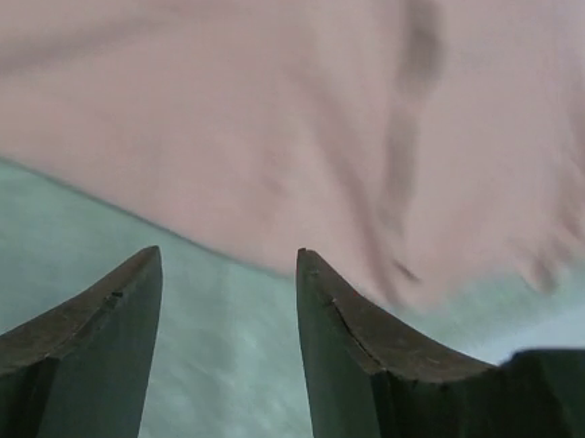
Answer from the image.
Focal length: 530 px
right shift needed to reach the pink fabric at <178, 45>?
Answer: no
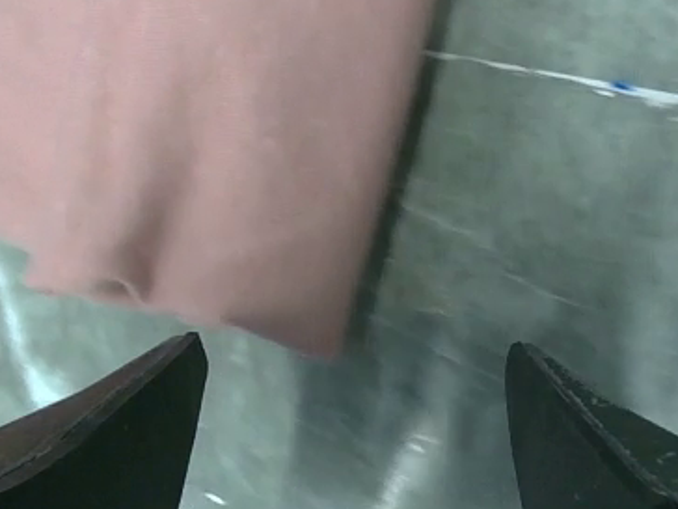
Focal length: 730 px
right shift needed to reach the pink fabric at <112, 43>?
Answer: no
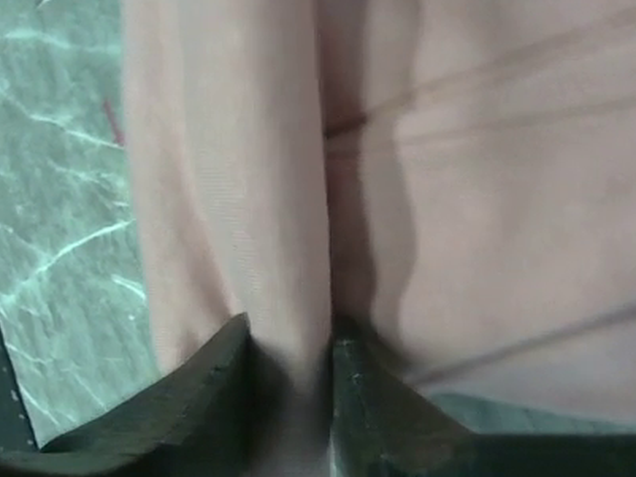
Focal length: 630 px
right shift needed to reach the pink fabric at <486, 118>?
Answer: yes
